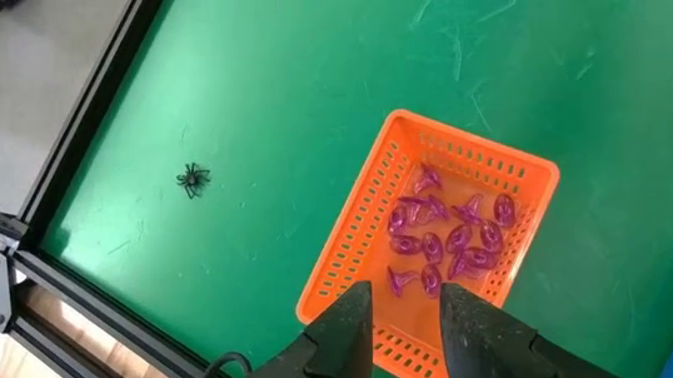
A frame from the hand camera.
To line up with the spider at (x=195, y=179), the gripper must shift left.
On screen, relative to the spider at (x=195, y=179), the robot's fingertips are lower.
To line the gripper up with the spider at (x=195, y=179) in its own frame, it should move 6.7 in left and 1.1 in down.
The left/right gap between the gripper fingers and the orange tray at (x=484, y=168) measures 2.6 in right.
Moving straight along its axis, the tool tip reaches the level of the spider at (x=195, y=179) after 10.5 in.
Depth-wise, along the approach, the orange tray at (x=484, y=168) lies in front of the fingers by 6.8 in.
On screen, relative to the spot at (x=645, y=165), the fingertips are lower.
